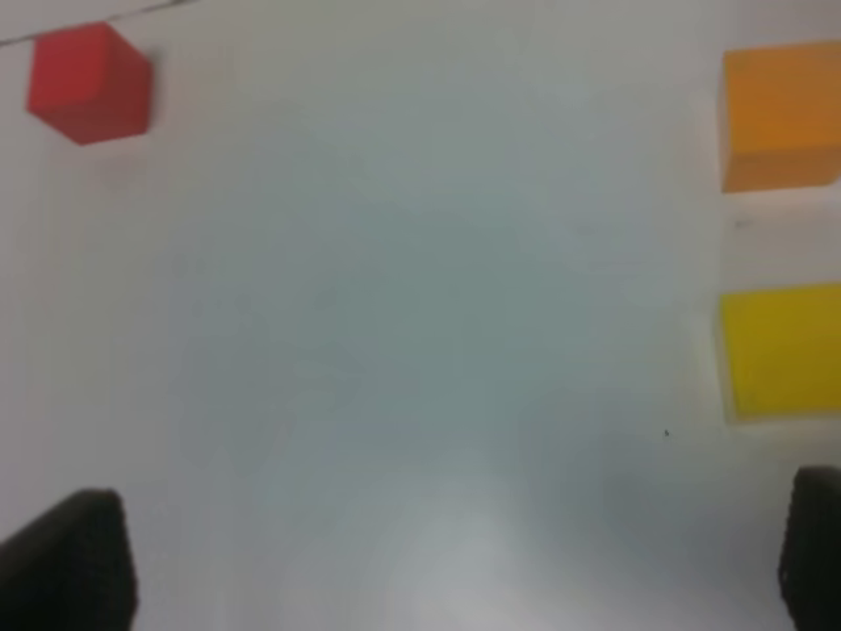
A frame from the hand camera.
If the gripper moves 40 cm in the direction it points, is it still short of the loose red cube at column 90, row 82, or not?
No.
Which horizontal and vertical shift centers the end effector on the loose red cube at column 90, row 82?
Move the gripper 15.2 cm left and 3.5 cm up.
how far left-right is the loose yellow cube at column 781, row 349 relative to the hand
Approximately 11.5 cm right.
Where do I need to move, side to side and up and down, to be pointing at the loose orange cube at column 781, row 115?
Move the gripper 12.3 cm right and 3.4 cm up.
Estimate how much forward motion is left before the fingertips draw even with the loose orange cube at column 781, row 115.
18.7 cm forward.
